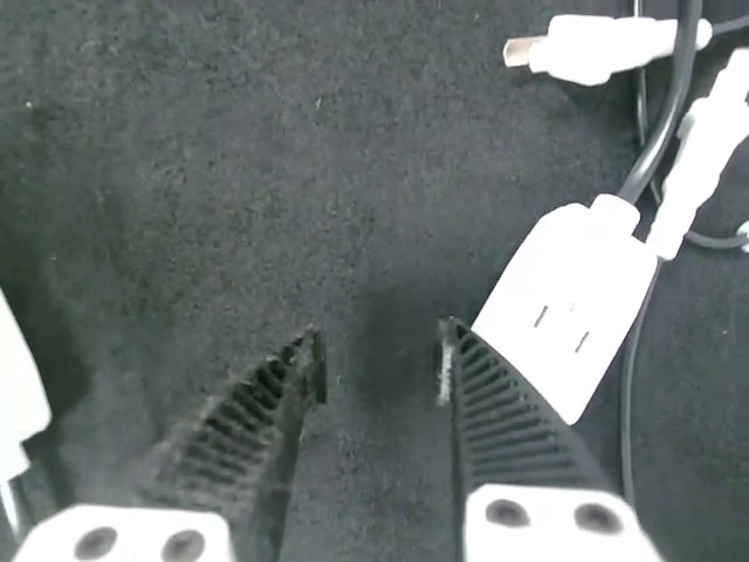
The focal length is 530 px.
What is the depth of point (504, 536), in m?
0.073
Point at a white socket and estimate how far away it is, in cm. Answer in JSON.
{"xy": [574, 310], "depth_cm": 13.0}
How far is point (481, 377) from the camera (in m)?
0.109
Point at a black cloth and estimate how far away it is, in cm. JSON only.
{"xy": [176, 176], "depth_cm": 14.4}
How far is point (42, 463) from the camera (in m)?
0.143
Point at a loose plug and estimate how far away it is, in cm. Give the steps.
Pixel: (597, 47)
Opposite edges: (505, 46), (671, 53)
Span in pixels = sqrt((671 - 505)^2 + (53 - 46)^2) = 166 px
Physical span: about 4.3 cm
Distance from the camera = focal length * physical span / span in pixels = 530 * 4.3 / 166 = 13.7 cm
